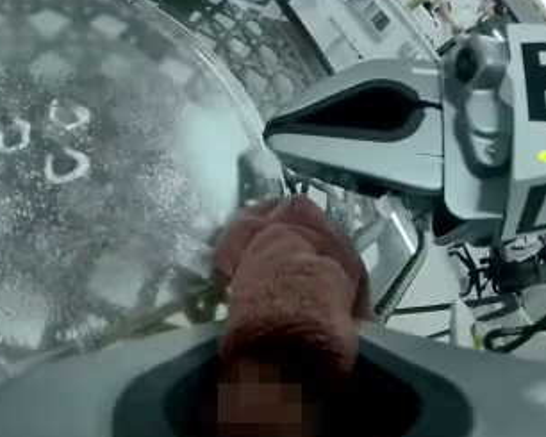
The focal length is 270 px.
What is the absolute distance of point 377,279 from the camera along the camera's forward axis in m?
0.216

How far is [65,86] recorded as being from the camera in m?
0.116

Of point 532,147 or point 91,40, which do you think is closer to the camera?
point 532,147

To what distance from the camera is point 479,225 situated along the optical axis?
0.111m

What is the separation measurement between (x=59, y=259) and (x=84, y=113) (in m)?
0.077

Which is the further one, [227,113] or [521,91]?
[227,113]

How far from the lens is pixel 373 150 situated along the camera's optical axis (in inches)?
5.21

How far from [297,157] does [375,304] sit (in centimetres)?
13.0

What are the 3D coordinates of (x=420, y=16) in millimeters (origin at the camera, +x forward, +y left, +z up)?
(960, -698, 946)

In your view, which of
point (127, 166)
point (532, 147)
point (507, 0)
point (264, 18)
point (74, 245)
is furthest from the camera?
point (507, 0)

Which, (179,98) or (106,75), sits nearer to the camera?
(106,75)

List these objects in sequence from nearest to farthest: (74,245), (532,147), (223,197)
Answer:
(532,147) → (74,245) → (223,197)

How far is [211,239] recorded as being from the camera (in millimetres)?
145

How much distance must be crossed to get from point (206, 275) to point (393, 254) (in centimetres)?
18.4

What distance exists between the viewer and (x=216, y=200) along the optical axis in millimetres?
156

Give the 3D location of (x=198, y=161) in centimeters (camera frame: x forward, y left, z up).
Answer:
(15.8, 4.5, 3.4)

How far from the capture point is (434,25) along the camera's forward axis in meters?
1.027

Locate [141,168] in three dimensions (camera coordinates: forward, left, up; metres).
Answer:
(0.135, 0.070, 0.026)

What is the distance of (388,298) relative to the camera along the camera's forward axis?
0.671 ft

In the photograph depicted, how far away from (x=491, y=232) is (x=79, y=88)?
0.236 metres

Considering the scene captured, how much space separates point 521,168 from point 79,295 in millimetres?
177

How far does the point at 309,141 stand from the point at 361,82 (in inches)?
1.96

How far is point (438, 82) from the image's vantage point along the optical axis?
0.420ft
